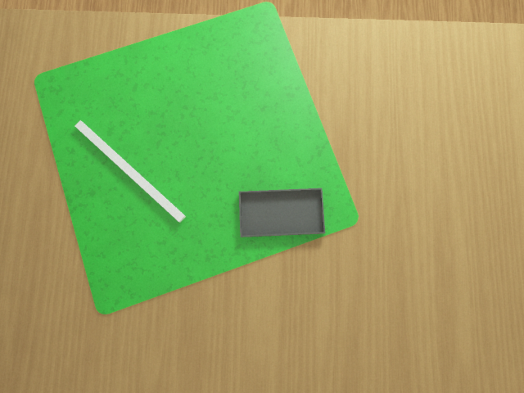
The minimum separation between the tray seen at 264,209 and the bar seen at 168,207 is 7.0 centimetres.
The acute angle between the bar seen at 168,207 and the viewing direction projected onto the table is 49 deg.
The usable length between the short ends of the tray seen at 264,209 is 10.3 centimetres.
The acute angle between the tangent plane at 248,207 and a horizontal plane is 0 deg.
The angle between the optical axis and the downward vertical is 10 deg.
